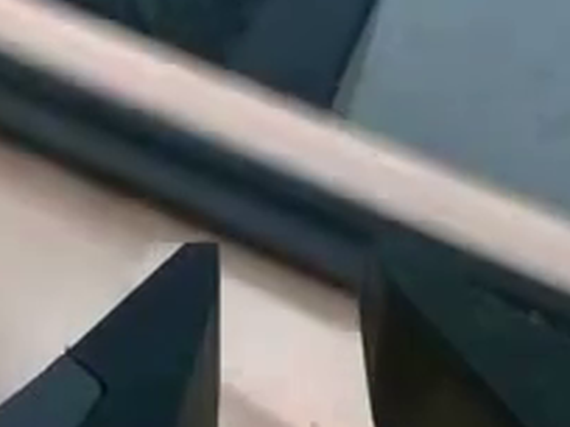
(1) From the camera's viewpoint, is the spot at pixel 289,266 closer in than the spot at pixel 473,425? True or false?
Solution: false
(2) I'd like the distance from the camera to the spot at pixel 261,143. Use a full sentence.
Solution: The distance from the camera to the spot at pixel 261,143 is 24.8 cm.
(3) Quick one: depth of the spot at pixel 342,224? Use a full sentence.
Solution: The camera's distance to the spot at pixel 342,224 comes out to 24.1 cm.
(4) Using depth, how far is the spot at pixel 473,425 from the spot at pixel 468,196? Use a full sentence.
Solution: The Euclidean distance from the spot at pixel 473,425 to the spot at pixel 468,196 measures 18.1 cm.
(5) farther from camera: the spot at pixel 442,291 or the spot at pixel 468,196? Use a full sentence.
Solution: In this photo, of the spot at pixel 442,291 and the spot at pixel 468,196, the more distant one is the spot at pixel 468,196.
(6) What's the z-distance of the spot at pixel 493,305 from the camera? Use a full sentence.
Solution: The distance from the camera to the spot at pixel 493,305 is 8.8 cm.
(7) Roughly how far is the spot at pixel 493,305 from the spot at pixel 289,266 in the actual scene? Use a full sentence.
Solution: As the crow flies, the spot at pixel 493,305 to the spot at pixel 289,266 is 15.5 cm.
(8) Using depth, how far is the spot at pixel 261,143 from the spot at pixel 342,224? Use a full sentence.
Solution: In the real scene, the spot at pixel 261,143 and the spot at pixel 342,224 are separated by 3.1 cm, point to point.
